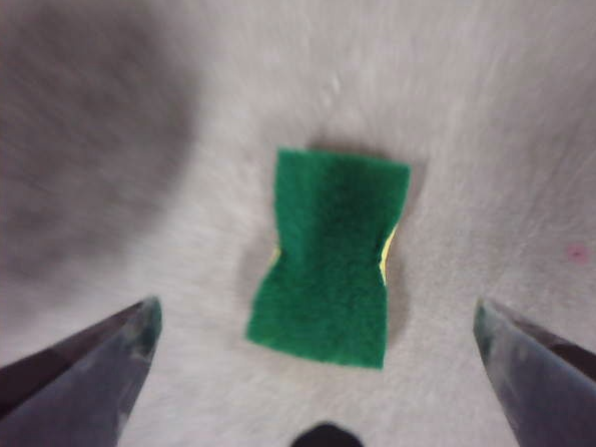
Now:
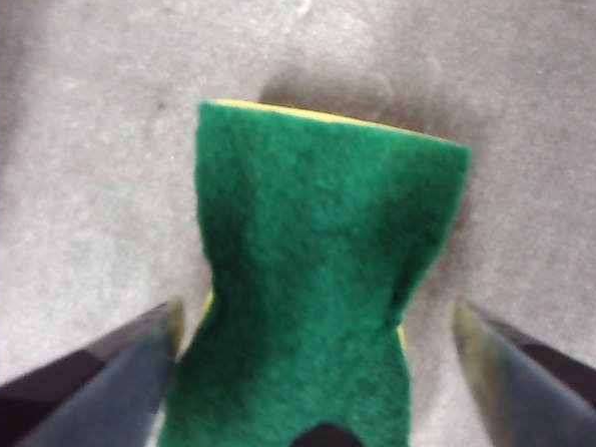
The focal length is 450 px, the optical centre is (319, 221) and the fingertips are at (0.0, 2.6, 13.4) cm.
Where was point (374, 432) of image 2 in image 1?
[366, 315]
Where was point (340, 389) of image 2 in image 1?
[347, 289]
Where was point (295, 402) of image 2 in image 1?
[323, 296]
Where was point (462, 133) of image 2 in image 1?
[414, 167]
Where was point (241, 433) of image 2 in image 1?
[295, 315]
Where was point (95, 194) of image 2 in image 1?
[210, 207]
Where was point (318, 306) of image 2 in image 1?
[335, 244]
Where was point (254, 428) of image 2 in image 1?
[302, 311]
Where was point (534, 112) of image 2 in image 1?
[453, 155]
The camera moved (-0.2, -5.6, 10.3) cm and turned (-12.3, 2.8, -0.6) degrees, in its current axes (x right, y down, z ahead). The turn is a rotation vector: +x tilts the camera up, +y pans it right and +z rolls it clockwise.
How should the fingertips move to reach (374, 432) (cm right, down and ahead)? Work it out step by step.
In image 1: (366, 315)
Lens distortion: small
Corrected for the turn = (366, 315) rotated by (12.3, -2.8, 0.6) degrees = (343, 217)
Disparity in y = 217 - 432 = -215 px
Pixels from centre = 217 - 221 = -4 px
Depth = (focal length · move down - pixels from centre · move ahead) / disparity = (450 · (-5.6) - (-4) · 10.3) / (-215) = (-2520 - (-41.2)) / (-215) = -2478.8 / (-215) = 11.5 cm
Right of the camera = (x - centre x) · depth / focal length = (374 - 319) · 11.5 / 450 = 1.4 cm
Down from the camera = (y - centre y) · depth / focal length = (432 - 221) · 11.5 / 450 = 5.4 cm
Offset = (right, down, depth) - fingertips = (1.4, 5.4, 11.5) - (0.0, 2.6, 13.4) = (1.4, 2.8, -1.9) cm
Between the fingers? no
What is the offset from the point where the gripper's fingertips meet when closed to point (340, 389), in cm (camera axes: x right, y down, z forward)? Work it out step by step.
In image 1: (347, 289)
Lens distortion: small
Corrected for the turn = (347, 289) rotated by (12.3, -2.8, 0.6) degrees = (325, 192)
Disparity in y = 192 - 389 = -197 px
Pixels from centre = 192 - 221 = -29 px
Depth = (focal length · move down - pixels from centre · move ahead) / disparity = (450 · (-5.6) - (-29) · 10.3) / (-197) = (-2520 - (-298.7)) / (-197) = -2221.3 / (-197) = 11.3 cm
Right of the camera = (x - centre x) · depth / focal length = (340 - 319) · 11.3 / 450 = 0.5 cm
Down from the camera = (y - centre y) · depth / focal length = (389 - 221) · 11.3 / 450 = 4.2 cm
Offset = (right, down, depth) - fingertips = (0.5, 4.2, 11.3) - (0.0, 2.6, 13.4) = (0.5, 1.6, -2.1) cm
Between the fingers? maybe
